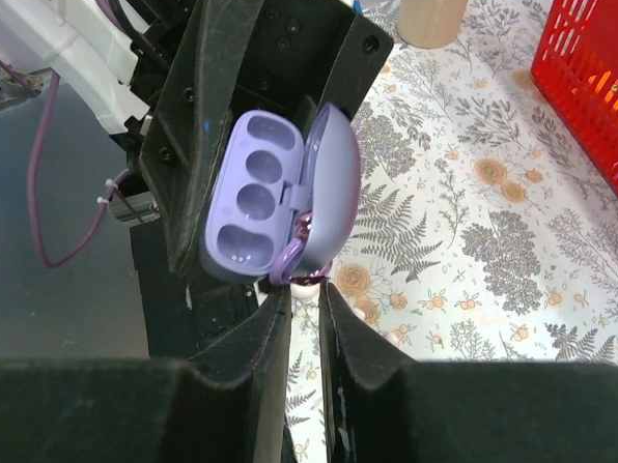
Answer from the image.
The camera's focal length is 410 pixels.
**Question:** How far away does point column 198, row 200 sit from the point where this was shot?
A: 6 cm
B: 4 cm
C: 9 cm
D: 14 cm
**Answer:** D: 14 cm

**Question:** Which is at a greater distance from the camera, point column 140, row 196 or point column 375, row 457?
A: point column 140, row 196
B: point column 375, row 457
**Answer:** A: point column 140, row 196

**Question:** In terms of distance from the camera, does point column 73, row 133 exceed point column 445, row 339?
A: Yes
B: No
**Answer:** A: Yes

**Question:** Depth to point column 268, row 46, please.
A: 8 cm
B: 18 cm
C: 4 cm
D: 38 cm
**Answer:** B: 18 cm

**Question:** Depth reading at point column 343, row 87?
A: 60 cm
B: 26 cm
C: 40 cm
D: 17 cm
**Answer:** D: 17 cm

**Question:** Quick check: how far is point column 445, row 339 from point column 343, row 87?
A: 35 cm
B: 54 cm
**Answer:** A: 35 cm

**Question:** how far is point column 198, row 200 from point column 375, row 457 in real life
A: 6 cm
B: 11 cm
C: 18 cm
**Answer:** B: 11 cm

